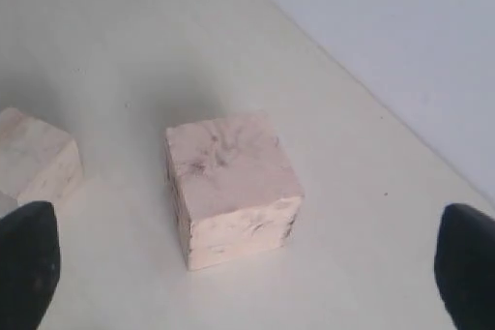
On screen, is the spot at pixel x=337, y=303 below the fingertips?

Yes.

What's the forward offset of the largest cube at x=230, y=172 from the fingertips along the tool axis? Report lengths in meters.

The remaining forward travel before the fingers are even with the largest cube at x=230, y=172 is 0.18 meters.

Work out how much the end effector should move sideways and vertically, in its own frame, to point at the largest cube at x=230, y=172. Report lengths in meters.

In the gripper's frame, pointing the fingers straight at the largest cube at x=230, y=172 calls for a shift of 0.01 meters to the left and 0.08 meters down.

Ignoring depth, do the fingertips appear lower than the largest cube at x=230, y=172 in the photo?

Yes.

